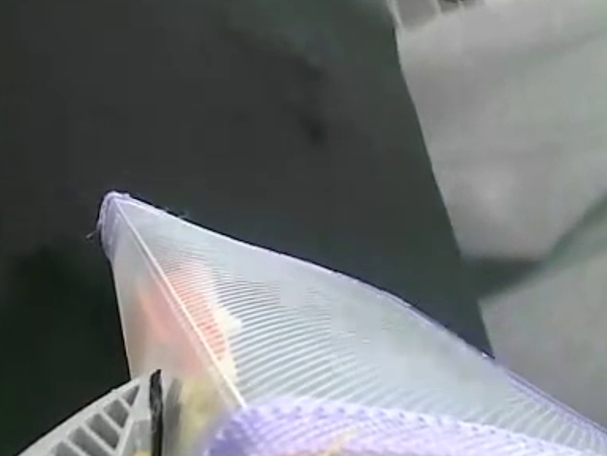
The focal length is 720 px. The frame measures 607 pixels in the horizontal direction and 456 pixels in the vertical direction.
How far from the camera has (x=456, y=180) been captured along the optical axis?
726 mm

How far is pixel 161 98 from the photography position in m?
0.380

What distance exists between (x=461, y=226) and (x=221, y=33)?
376 millimetres

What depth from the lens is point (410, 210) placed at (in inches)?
19.65

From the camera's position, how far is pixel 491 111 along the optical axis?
2.304 ft

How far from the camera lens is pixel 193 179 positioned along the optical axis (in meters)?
0.374

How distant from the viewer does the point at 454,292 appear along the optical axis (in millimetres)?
496

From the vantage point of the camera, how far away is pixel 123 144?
351 mm

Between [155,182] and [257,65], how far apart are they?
12.8 centimetres

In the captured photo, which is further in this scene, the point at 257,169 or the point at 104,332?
the point at 257,169

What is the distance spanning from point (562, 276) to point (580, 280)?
1.8cm

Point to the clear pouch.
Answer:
(382, 376)

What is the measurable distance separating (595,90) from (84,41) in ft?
1.509

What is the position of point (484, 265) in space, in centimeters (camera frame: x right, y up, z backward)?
(17.9, -3.8, -73.2)

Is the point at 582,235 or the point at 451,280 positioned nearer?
the point at 451,280

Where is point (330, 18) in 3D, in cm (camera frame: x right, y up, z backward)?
(1.8, 14.8, -52.2)

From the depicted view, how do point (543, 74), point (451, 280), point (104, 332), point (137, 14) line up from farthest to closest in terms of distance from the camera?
point (543, 74) → point (451, 280) → point (137, 14) → point (104, 332)

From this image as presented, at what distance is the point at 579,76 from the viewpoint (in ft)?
2.145
